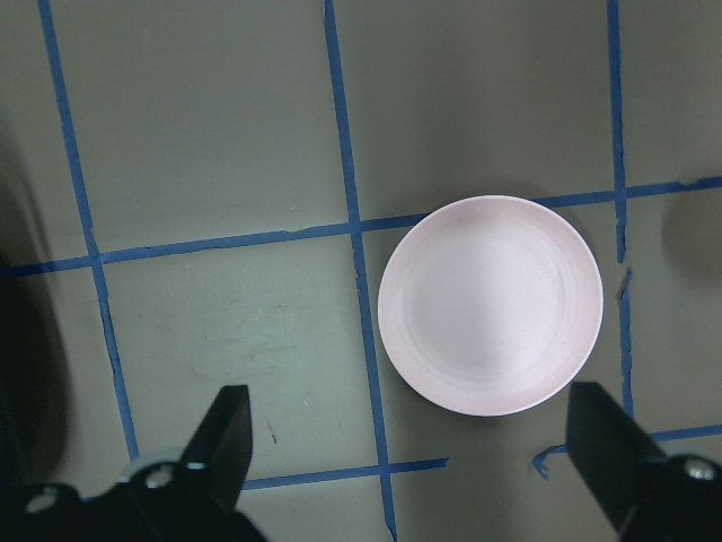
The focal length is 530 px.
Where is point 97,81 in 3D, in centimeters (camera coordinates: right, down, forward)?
(-23.7, -16.3, 45.8)

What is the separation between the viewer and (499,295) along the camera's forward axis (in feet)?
1.60

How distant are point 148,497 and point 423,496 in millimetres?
476

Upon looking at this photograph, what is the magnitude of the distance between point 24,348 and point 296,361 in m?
0.26

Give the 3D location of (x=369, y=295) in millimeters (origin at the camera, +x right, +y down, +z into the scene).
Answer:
(-1, 24, 489)

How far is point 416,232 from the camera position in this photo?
456 mm

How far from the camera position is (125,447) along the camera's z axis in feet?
1.68

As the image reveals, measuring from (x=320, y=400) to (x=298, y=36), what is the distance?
12.98 inches

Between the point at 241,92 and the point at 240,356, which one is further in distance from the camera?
the point at 240,356

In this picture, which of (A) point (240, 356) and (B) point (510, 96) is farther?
(A) point (240, 356)

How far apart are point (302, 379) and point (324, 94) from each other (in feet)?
0.86

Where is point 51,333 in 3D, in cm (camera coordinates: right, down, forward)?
(-29.8, 6.0, 49.3)

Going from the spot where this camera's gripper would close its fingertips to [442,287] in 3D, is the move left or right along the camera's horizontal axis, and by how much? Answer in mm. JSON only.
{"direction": "right", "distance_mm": 55}

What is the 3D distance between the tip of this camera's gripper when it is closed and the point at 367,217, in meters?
0.33

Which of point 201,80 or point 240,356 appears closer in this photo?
point 201,80

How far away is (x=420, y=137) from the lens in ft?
1.53

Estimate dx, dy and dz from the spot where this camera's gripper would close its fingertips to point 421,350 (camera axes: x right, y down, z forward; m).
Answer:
(0.036, 0.037, 0.330)

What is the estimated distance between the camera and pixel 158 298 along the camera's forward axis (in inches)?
19.24

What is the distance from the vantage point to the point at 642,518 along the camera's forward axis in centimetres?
8.0

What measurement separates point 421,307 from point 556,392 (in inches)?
6.16

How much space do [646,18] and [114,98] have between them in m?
0.47

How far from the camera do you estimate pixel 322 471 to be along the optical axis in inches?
20.36

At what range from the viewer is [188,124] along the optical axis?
0.46m

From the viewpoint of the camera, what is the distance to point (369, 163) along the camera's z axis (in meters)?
0.47

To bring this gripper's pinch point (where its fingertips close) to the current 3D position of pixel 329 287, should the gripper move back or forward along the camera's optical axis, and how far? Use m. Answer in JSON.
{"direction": "forward", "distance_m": 0.329}
